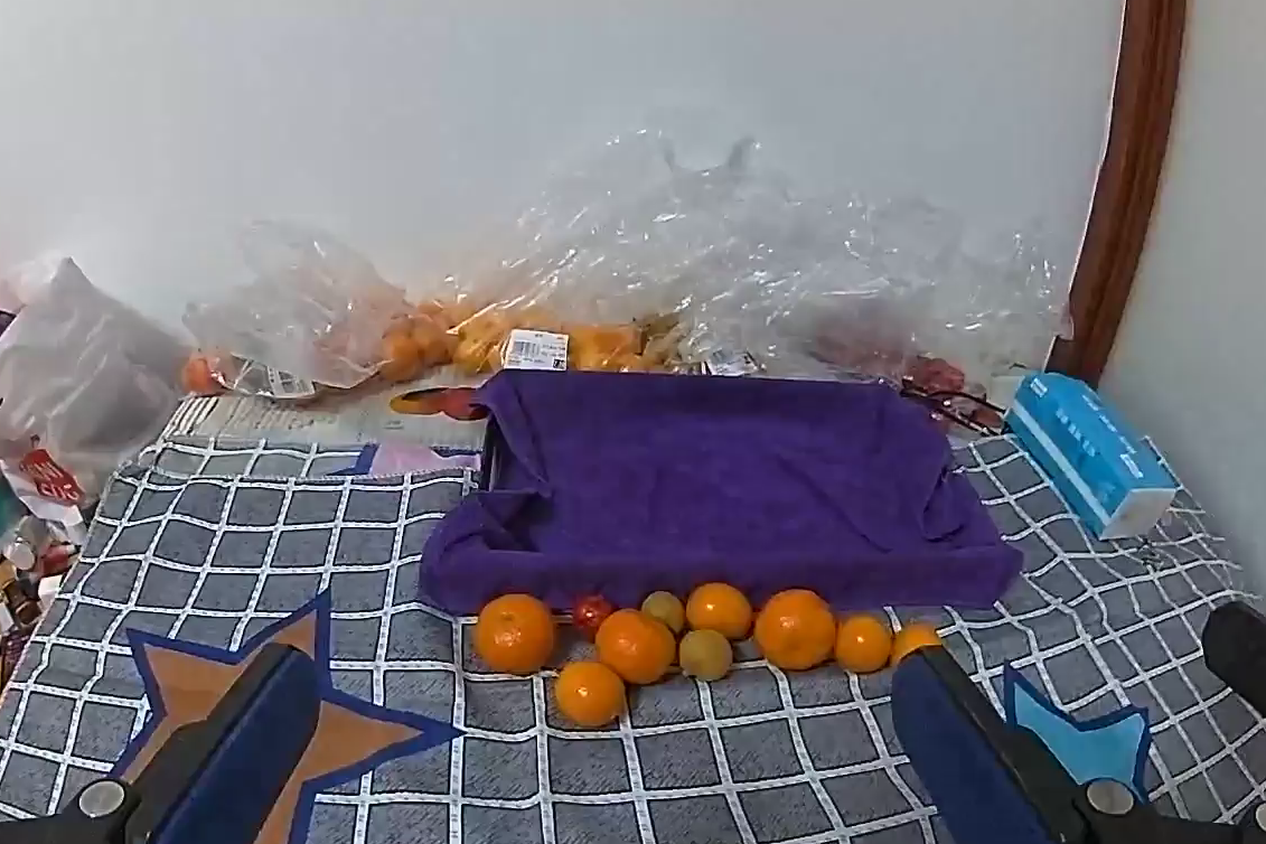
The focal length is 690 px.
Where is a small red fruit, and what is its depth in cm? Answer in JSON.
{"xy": [591, 608], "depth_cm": 35.6}
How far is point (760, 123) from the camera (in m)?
0.57
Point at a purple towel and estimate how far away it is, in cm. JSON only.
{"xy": [634, 487], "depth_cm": 46.4}
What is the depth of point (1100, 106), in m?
0.56
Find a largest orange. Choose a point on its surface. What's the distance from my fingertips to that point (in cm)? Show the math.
Where the fingertips would meet: at (605, 632), depth ≈ 13.1 cm
Largest orange: at (796, 628), depth ≈ 33.5 cm
Ahead = object depth - fingertip depth = 33.5 - 13.1 = 20.4 cm
Right of the fingertips ≈ 9.7 cm
Down from the fingertips ≈ 5.5 cm
Straight-line distance = √(ahead² + right² + down²) = √(20.4² + 9.7² + 5.5²) = 23.2 cm
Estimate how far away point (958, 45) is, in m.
0.53
